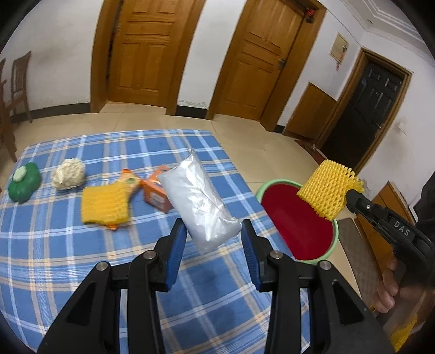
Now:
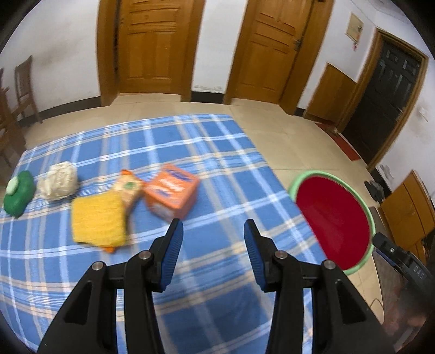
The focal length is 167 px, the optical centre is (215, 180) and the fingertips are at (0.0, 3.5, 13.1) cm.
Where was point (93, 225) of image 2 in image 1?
[102, 208]
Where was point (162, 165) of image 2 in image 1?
[156, 167]
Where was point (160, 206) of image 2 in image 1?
[155, 194]
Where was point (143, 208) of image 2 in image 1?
[141, 199]
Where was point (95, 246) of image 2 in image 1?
[100, 226]
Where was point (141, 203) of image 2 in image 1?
[139, 194]
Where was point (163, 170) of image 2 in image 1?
[159, 169]
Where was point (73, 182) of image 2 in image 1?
[82, 175]
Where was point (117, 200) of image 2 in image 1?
[122, 190]
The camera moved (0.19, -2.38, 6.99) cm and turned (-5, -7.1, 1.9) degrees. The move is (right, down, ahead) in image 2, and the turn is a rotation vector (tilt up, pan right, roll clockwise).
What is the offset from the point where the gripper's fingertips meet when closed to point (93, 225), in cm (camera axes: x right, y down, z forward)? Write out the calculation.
Same point in image 1: (102, 208)
Lens distortion: too large to triangulate
Depth by eye ≈ 13.8 cm
Right of the camera ≈ -13.0 cm
Down from the camera ≈ 4.8 cm
Offset = (right, down, depth) - fingertips = (-13.0, 4.8, 13.8) - (0.0, 3.5, 13.1) = (-13.0, 1.3, 0.7) cm
Between the fingers? no
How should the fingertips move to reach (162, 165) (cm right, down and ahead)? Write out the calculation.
Same point in image 1: (156, 167)
Lens distortion: too large to triangulate
Depth by eye ≈ 24.5 cm
Right of the camera ≈ -8.0 cm
Down from the camera ≈ -2.2 cm
Offset = (right, down, depth) - fingertips = (-8.0, -2.2, 24.5) - (0.0, 3.5, 13.1) = (-8.0, -5.7, 11.4) cm
Between the fingers? no
